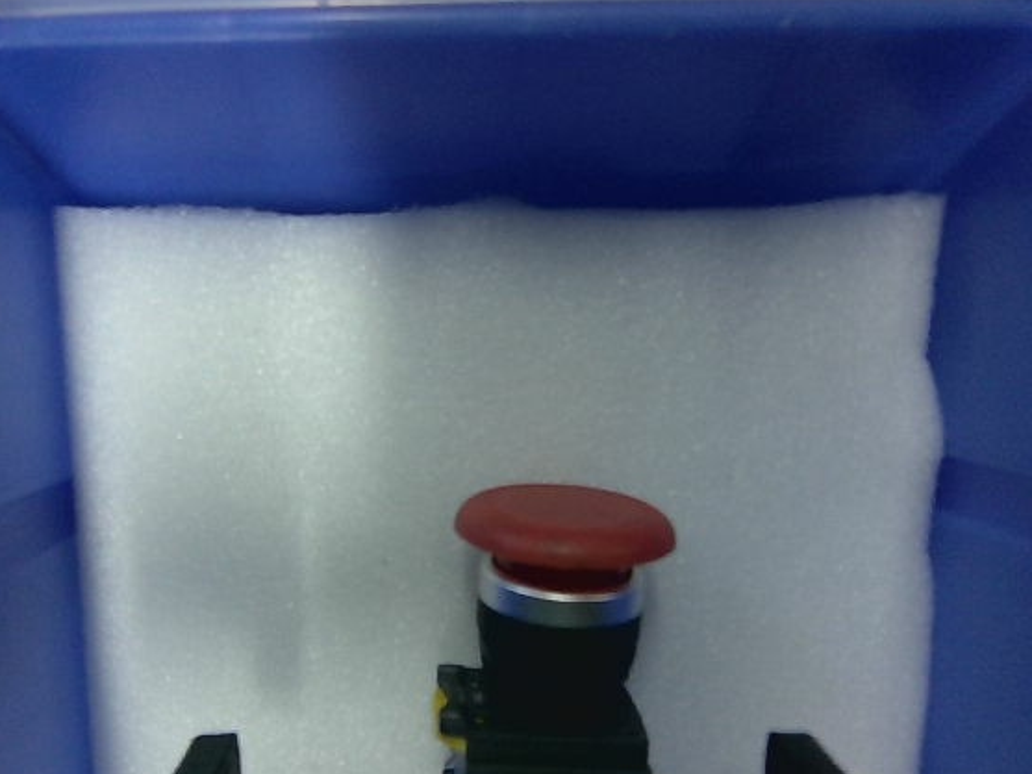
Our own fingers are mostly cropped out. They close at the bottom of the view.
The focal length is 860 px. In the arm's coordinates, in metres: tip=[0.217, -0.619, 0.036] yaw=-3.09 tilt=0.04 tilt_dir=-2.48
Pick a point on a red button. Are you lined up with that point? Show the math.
Red button: at (536, 526)
Spot straight below the gripper: (510, 750)
Error right in the image: about 0.004 m
Error up in the image: about 0.044 m
Image right, in the arm's axes = (cos(yaw), sin(yaw)) = (cos(-3.09), sin(-3.09)) = (-0.999, -0.052)
Image up, in the arm's axes = (-sin(yaw), cos(yaw)) = (0.052, -0.999)
Move = error right * image right + error up * image up = 0.004 * (-0.999, -0.052) + 0.044 * (0.052, -0.999) = (-0.002, -0.044) m
Target = tip + move = (0.217, -0.619) + (-0.002, -0.044) = (0.215, -0.663) m
Distance to move = sqrt((-0.002)^2 + (-0.044)^2) = 0.044 m
Lined up (within 0.02 m)? 0.044 >= 0.02, so no
